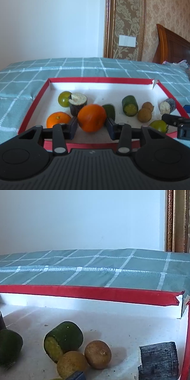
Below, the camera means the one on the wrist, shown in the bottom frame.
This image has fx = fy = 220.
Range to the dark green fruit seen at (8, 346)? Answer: 8.3 in
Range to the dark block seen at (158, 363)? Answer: 6.1 in
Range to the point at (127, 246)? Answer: 33.8 in
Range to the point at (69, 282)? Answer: 16.4 in
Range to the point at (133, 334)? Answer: 9.4 in
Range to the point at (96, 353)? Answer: 7.4 in
